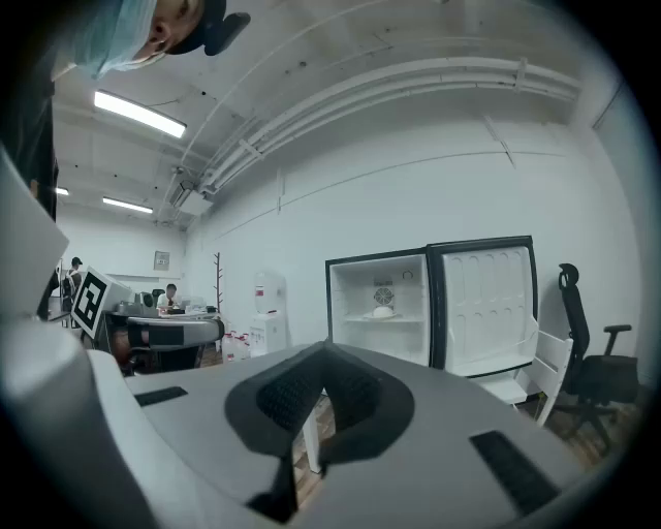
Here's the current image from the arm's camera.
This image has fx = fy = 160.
[INFO] the spot at pixel 359,154 or the white plate near 390,315 farther away: the spot at pixel 359,154
[INFO] additional distance the spot at pixel 189,259 beyond the spot at pixel 432,151: 88.6 in
[INFO] lens-to-spot at pixel 338,274 distance: 28.0 in
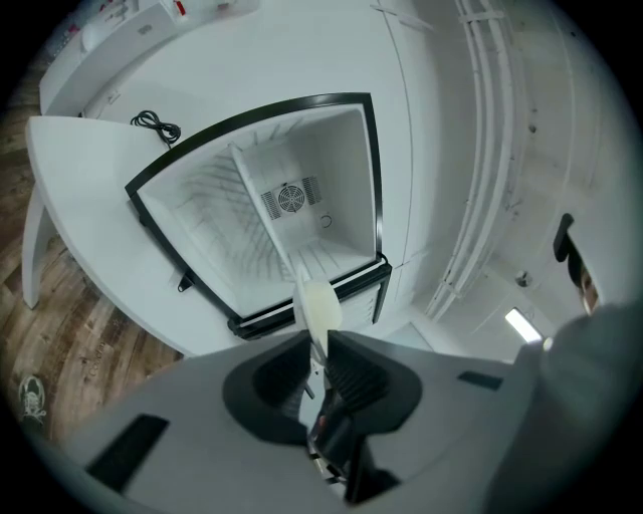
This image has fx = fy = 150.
[INFO] the spot at pixel 451,192 or the spot at pixel 277,244 farther away: the spot at pixel 451,192
[INFO] additional distance the spot at pixel 308,158 beyond the spot at pixel 232,165: 2.4 in
[INFO] lens-to-spot at pixel 329,214 distance: 20.8 in
